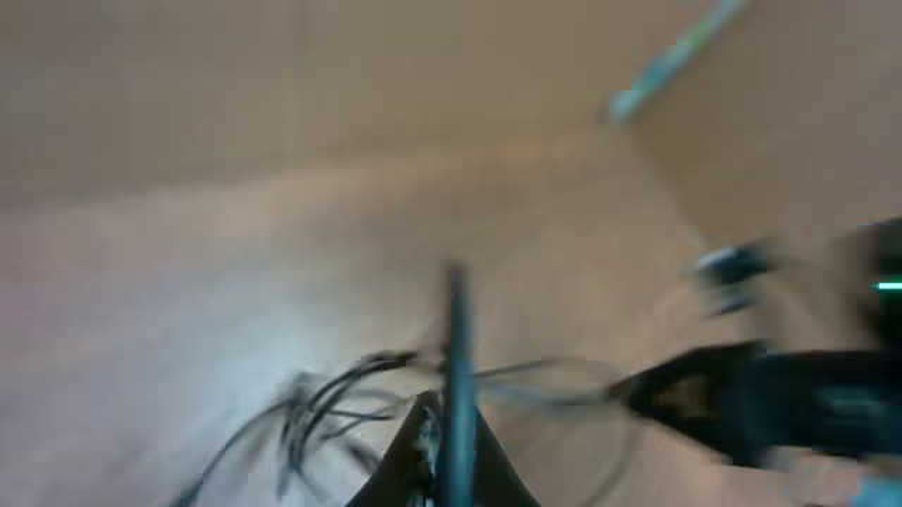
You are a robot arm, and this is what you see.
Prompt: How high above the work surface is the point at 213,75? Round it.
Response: around 0.15 m

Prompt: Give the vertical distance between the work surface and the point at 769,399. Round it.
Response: around 0.33 m

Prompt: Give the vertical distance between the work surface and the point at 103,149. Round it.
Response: around 0.07 m

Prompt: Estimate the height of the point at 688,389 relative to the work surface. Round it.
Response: around 0.29 m

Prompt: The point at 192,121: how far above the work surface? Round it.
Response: around 0.10 m

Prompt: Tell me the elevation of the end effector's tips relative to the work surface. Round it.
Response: around 0.41 m

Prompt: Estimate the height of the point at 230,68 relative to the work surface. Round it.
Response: around 0.16 m

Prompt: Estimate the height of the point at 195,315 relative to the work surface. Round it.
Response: around 0.00 m

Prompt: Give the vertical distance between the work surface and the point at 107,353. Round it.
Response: around 0.00 m

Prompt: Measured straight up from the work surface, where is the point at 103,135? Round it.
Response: around 0.09 m

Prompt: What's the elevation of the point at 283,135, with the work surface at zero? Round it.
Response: around 0.06 m

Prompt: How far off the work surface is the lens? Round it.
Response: around 0.50 m

